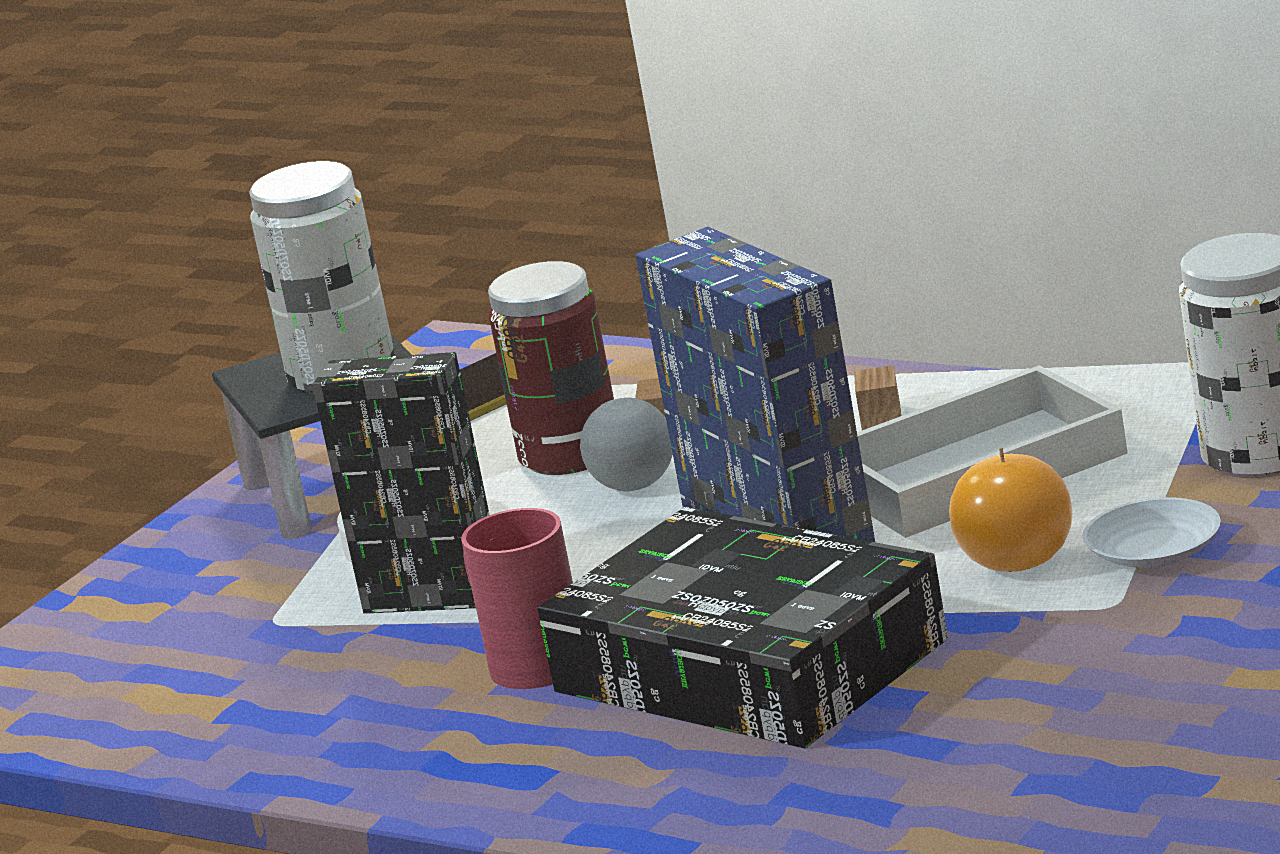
Compare the depth of the tray at 972,433 and the surface at 727,26. Which is farther? Reply in plain English.
I'd go with the surface at 727,26.
Is it more than 4 m from the camera to the box at 403,477? Reply YES or NO.
NO.
Is the surface at 465,191 further away from the camera than the surface at 339,445? Reply YES or NO.
YES.
Say the depth of the jar at 549,361. Reply in plain English.
Roughly 3.07 m.
Camera-to-surface at 335,407 range? Reply in plain English.
2.89 m, roughly.
